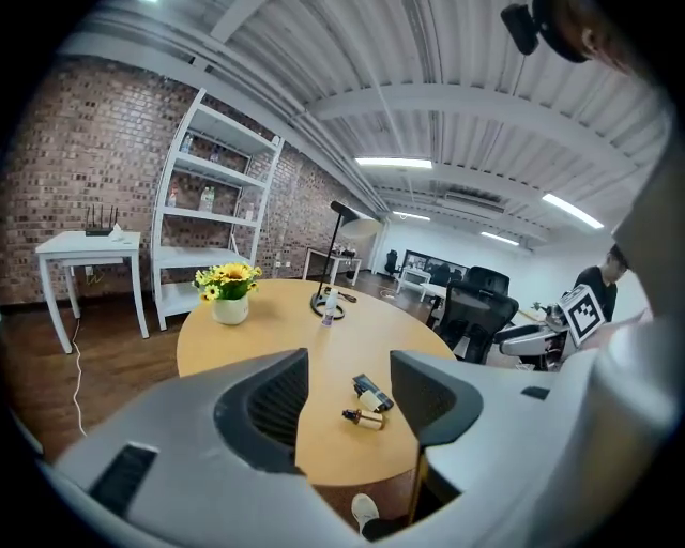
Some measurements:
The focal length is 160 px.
<question>how far is the dark bottle at pixel (370,389) from the brown bottle at pixel (364,419) in real life
I need it in cm. Answer in JSON.</question>
<answer>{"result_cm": 9.2}</answer>
<question>Pixel (468,258) is how far from pixel (356,169)? I need it in cm. Answer in JSON.</question>
<answer>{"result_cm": 431.4}</answer>
<question>Quick one: the dark bottle at pixel (370,389) nearer the lens than pixel (320,126)? Answer in JSON.</question>
<answer>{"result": true}</answer>
<question>Compared with the brown bottle at pixel (364,419), is pixel (364,347) farther from the camera? Answer in JSON.</question>
<answer>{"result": true}</answer>
<question>Estimate the extra distance from the camera to pixel (468,258) compared with pixel (356,169). I need it in cm. Answer in JSON.</question>
<answer>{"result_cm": 136.1}</answer>
